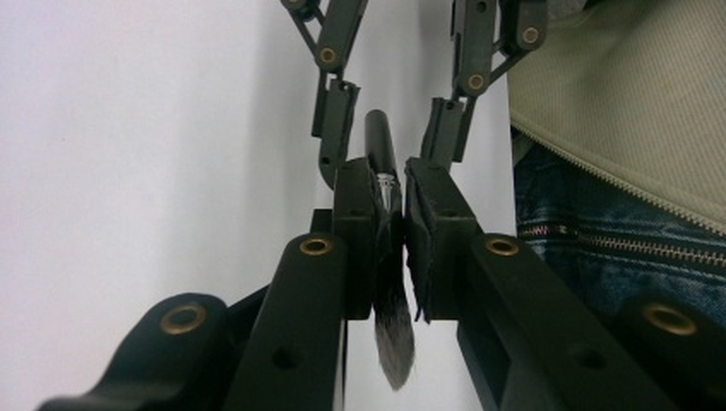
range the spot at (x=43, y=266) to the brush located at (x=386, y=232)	22 cm.
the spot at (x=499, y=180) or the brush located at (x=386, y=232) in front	The brush located at (x=386, y=232).
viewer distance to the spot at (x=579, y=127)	23 cm.
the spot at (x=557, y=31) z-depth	29 cm.
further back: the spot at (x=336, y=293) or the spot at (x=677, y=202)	The spot at (x=677, y=202).
